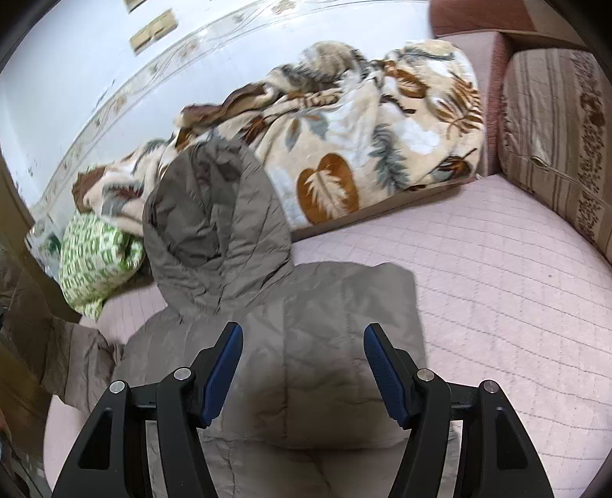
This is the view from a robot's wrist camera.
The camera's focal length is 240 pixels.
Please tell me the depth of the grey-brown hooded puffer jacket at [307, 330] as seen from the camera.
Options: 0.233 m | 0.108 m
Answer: 0.233 m
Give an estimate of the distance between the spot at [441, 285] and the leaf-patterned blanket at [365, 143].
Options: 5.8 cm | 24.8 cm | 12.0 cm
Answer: 24.8 cm
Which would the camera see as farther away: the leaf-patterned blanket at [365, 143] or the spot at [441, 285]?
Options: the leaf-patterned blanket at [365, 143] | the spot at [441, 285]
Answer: the leaf-patterned blanket at [365, 143]
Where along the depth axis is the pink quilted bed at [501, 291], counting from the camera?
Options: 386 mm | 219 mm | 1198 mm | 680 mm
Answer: 219 mm
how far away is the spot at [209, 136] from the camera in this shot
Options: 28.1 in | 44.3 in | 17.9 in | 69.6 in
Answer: 17.9 in
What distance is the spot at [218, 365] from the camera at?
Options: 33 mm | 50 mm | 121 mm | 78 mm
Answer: 78 mm
